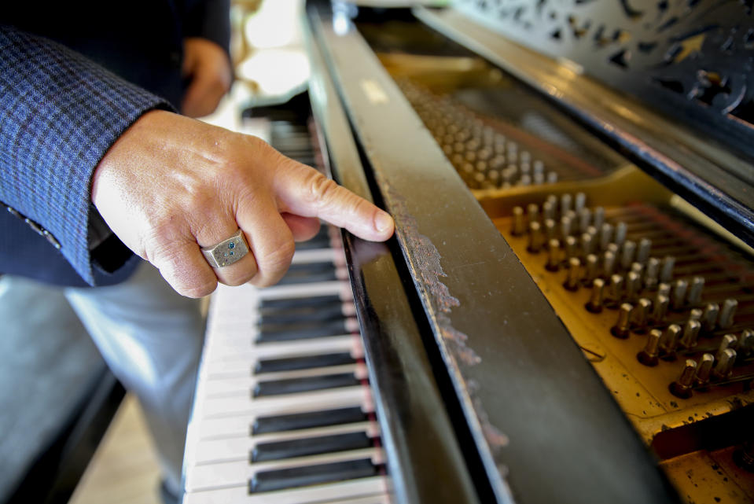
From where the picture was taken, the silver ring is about 33 cm away.
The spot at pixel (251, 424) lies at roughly 40 cm from the camera.
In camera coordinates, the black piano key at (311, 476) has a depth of 37 cm.
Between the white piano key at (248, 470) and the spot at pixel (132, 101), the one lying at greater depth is the white piano key at (248, 470).
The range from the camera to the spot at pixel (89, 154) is 31 cm.
